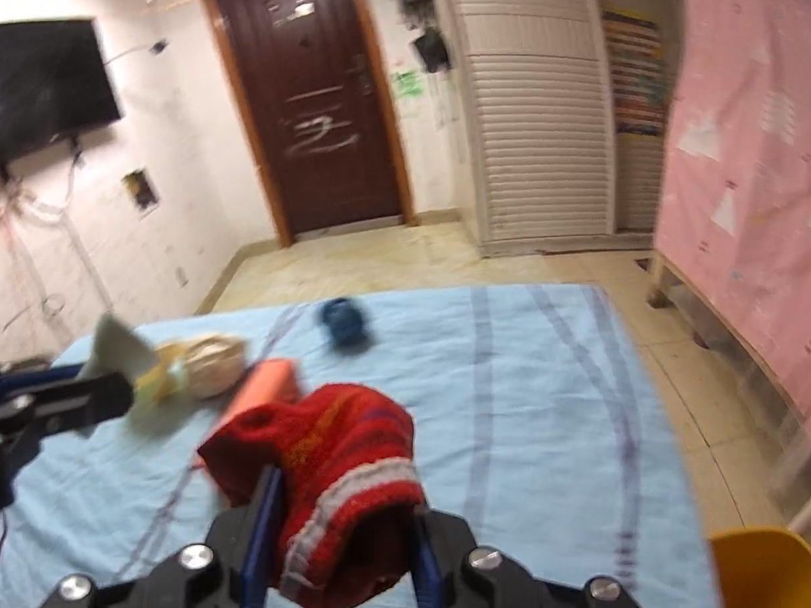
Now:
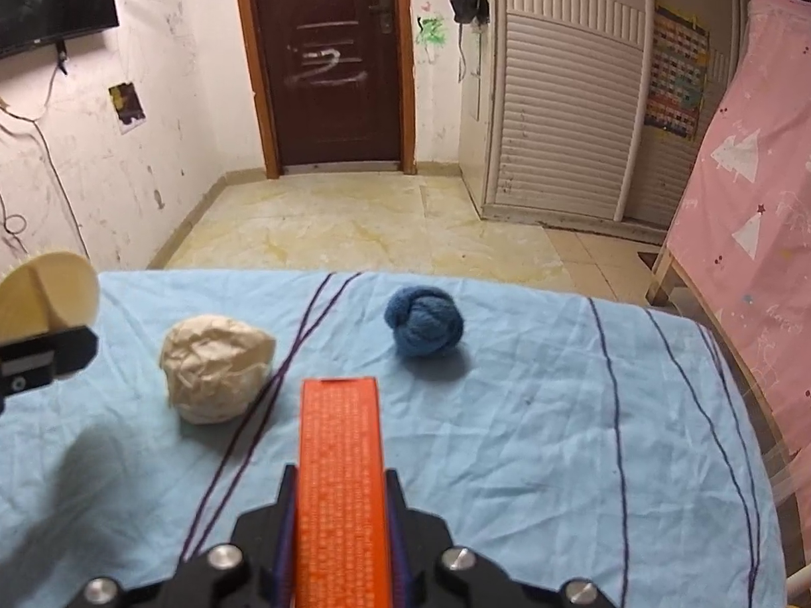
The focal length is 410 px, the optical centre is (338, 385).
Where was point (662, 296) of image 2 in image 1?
[661, 296]
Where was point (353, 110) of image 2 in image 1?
[351, 172]
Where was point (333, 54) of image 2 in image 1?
[324, 121]
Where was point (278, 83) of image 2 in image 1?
[278, 156]
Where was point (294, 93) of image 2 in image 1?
[294, 163]
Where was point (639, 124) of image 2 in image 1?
[612, 134]
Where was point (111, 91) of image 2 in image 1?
[126, 179]
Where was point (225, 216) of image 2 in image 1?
[246, 287]
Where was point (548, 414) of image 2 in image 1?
[426, 361]
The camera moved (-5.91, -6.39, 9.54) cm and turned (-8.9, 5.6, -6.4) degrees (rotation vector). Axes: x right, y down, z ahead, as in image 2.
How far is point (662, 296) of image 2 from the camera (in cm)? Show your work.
In image 1: (661, 296)
Lens distortion: too large to triangulate
Depth by eye ≈ 125.5 cm
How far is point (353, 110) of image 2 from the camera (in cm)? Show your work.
In image 1: (351, 172)
Lens distortion: too large to triangulate
Depth by eye ≈ 195.1 cm
